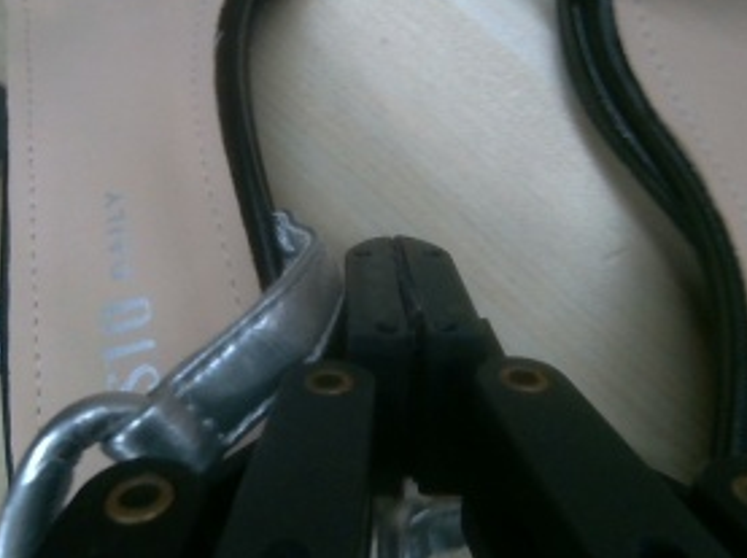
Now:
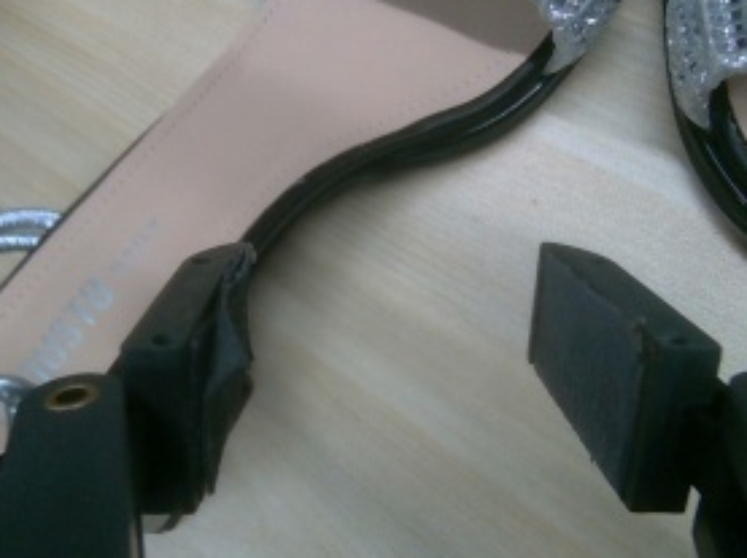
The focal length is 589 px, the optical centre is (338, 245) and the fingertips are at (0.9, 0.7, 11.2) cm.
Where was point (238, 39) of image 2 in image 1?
out of view
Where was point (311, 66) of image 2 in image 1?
out of view
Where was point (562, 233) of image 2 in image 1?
[405, 83]
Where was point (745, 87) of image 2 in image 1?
out of view
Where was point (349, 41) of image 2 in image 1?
out of view
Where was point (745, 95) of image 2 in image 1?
out of view
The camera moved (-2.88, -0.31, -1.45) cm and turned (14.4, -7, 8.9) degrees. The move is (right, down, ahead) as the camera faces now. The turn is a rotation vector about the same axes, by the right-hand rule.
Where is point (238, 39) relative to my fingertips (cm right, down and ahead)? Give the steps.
Match in image 1: out of view, so can't triangulate
Depth by eye ≈ 18.3 cm
Right of the camera = (x - centre x) · depth / focal length = (238 - 338) · 18.3 / 589 = -3.1 cm
Down from the camera = (y - centre y) · depth / focal length = (39 - 245) · 18.3 / 589 = -6.4 cm
Offset = (right, down, depth) - fingertips = (-3.1, -6.4, 18.3) - (0.9, 0.7, 11.2) = (-4.0, -7.1, 7.1) cm
Is that point where the fingertips would close? no
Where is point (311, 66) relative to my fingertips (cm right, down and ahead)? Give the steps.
Match in image 1: out of view, so can't triangulate
Depth by eye ≈ 17.5 cm
Right of the camera = (x - centre x) · depth / focal length = (311 - 338) · 17.5 / 589 = -0.8 cm
Down from the camera = (y - centre y) · depth / focal length = (66 - 245) · 17.5 / 589 = -5.3 cm
Offset = (right, down, depth) - fingertips = (-0.8, -5.3, 17.5) - (0.9, 0.7, 11.2) = (-1.7, -6.0, 6.3) cm
Is that point where the fingertips would close? no
